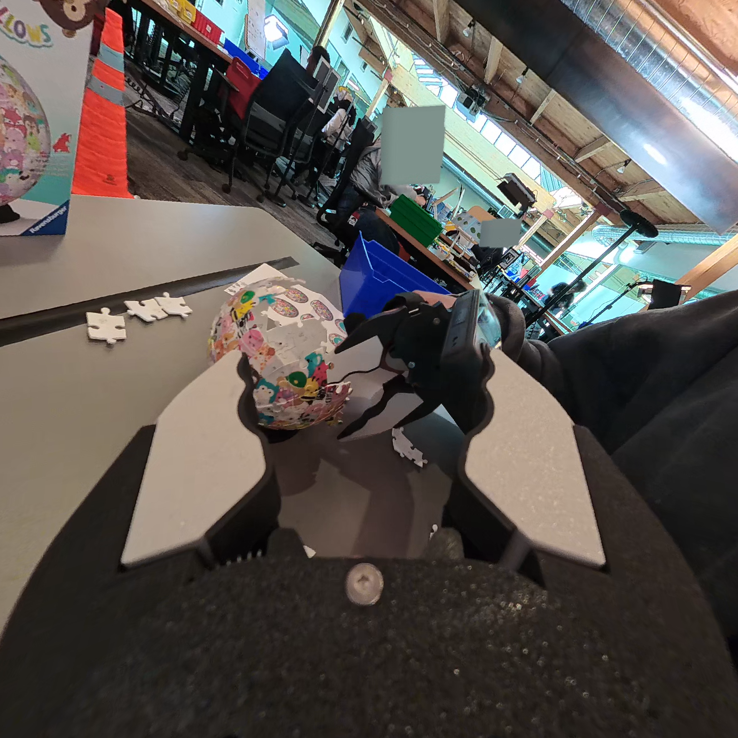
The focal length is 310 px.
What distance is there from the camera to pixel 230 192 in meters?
2.58

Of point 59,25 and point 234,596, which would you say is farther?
point 59,25

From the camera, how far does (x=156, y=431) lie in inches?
3.24

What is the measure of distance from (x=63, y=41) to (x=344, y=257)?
92.10 inches

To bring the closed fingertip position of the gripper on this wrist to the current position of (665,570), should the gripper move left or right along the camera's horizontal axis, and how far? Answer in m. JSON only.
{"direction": "right", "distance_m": 0.054}

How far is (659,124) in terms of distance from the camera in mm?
3052

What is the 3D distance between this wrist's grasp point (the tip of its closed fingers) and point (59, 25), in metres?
0.32

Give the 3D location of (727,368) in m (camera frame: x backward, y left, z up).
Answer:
(-0.293, -0.339, 0.001)

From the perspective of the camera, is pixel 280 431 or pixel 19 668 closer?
pixel 19 668

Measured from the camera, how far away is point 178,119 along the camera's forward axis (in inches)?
119.93

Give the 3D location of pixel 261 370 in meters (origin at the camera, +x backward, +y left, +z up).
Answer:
(-0.207, 0.072, -0.001)

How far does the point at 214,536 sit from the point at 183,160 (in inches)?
129.88

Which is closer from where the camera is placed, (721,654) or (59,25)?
(721,654)

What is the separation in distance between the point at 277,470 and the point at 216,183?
3065 millimetres

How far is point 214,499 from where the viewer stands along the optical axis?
0.215 ft

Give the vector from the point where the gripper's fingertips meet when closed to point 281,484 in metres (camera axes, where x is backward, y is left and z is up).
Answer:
(-0.112, 0.070, -0.104)

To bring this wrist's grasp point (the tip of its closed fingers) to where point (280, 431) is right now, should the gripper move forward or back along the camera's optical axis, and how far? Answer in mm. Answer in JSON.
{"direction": "forward", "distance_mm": 144}

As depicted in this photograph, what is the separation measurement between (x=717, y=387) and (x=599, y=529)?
14.34 inches

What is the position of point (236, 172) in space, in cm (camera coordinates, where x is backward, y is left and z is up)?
(-302.7, 129.5, 192.6)

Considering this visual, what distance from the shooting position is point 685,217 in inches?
196.23

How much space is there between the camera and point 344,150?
393.0cm

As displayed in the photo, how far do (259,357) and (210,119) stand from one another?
11.603ft

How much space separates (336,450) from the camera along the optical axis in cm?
31.8

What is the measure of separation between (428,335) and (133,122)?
11.417 feet

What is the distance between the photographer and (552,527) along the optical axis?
0.06 meters
